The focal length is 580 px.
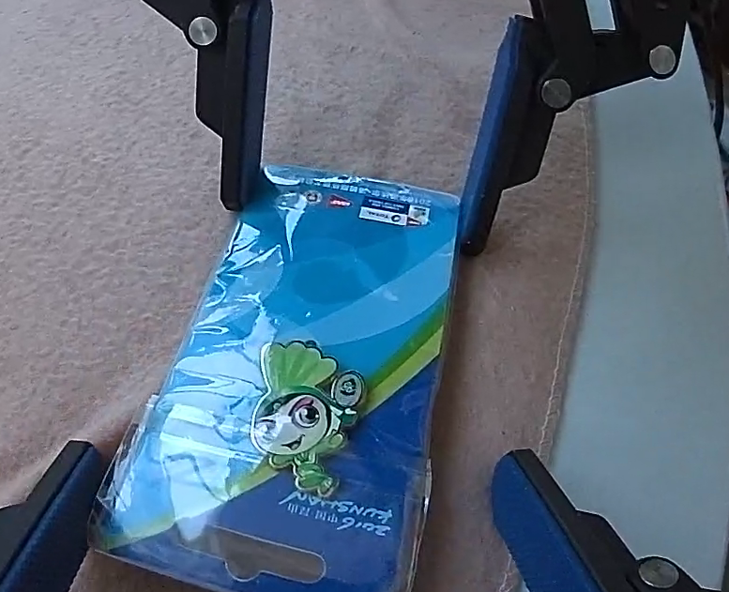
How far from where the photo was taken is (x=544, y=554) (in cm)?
9.2

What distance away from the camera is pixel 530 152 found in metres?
0.13

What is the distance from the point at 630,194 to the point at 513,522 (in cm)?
12.7

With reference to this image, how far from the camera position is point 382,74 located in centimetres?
20.3

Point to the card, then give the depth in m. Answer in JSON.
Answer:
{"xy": [297, 403], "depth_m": 0.124}

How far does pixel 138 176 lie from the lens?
0.554ft

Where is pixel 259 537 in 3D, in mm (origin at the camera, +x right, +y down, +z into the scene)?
(-20, 48, 107)

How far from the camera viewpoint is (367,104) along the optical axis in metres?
0.19

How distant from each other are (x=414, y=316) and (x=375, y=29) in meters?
0.14

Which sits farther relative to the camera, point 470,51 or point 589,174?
point 470,51

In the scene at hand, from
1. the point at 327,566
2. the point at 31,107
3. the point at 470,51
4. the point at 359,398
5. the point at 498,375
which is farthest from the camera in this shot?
the point at 470,51

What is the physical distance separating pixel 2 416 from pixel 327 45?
17.2 centimetres

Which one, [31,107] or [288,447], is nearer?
[288,447]

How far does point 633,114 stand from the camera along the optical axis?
0.21m

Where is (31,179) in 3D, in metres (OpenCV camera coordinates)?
(-0.108, -0.039, 0.165)

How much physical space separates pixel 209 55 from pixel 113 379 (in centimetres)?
8.4

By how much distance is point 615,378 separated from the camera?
148 millimetres

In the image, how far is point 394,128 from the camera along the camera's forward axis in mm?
189
